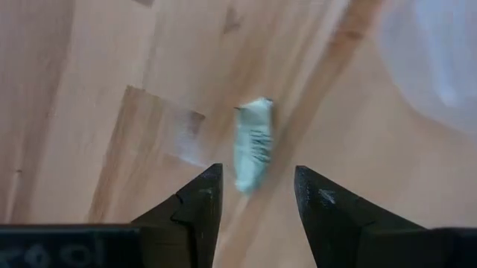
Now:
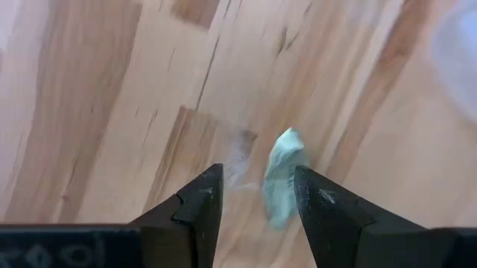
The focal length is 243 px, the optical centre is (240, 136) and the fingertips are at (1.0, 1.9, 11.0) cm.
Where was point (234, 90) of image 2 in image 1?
[181, 71]
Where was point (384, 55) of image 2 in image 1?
[336, 38]
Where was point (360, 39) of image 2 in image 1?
[311, 21]
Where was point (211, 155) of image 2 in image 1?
[159, 134]
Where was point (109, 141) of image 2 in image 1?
[57, 120]
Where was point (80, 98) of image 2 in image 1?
[23, 75]
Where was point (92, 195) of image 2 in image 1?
[46, 169]
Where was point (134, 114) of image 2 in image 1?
[80, 93]
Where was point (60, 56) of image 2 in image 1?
out of view
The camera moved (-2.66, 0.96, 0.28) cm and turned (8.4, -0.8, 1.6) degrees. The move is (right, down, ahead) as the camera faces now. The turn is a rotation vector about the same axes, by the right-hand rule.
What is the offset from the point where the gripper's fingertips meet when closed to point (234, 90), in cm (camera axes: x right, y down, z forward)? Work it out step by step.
Match in image 1: (181, 71)
Lens distortion: small
Corrected for the turn = (181, 71) rotated by (-8.4, 0.8, -1.6) degrees = (185, 110)
Disparity in x = 185 - 234 = -49 px
Pixels from centre = 185 - 240 = -55 px
Depth = (focal length * move right - pixels from centre * move ahead) / disparity = (243 * (-2.66) - (-55) * 0.28) / (-49) = (-646.38 - (-15.4)) / (-49) = -630.98 / (-49) = 12.9 cm
Right of the camera = (x - centre x) * depth / focal length = (234 - 240) * 12.9 / 243 = -0.3 cm
Down from the camera = (y - centre y) * depth / focal length = (90 - 136) * 12.9 / 243 = -2.4 cm
Offset = (right, down, depth) - fingertips = (-0.3, -2.4, 12.9) - (1.0, 1.9, 11.0) = (-1.3, -4.3, 1.9) cm
Between the fingers? no
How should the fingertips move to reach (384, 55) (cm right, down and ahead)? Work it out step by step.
Match in image 1: (336, 38)
Lens distortion: small
Corrected for the turn = (336, 38) rotated by (-8.4, 0.8, -1.6) degrees = (333, 74)
Disparity in x = 333 - 384 = -51 px
Pixels from centre = 333 - 240 = 93 px
Depth = (focal length * move right - pixels from centre * move ahead) / disparity = (243 * (-2.66) - 93 * 0.28) / (-51) = (-646.38 - 26.04) / (-51) = -672.42 / (-51) = 13.2 cm
Right of the camera: about 8.0 cm
Down from the camera: about -4.5 cm
Offset = (right, down, depth) - fingertips = (8.0, -4.5, 13.2) - (1.0, 1.9, 11.0) = (7.0, -6.4, 2.2) cm
Between the fingers? no
